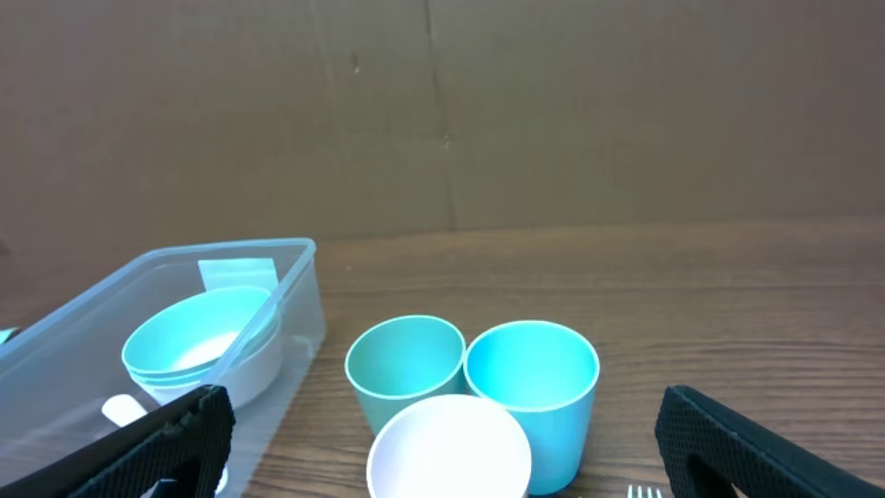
If rows were numbered upward starting from the bottom edge, which of the white cup at (450,450) or the teal cup at (533,360) would be in a higher-numbered row? Answer: The teal cup.
If the gripper must move toward the teal cup at (533,360), should it shift right or left in this view? Answer: Right.
If the left side of the image is trimmed away right up to the gripper, is the teal cup at (533,360) removed? Answer: No.
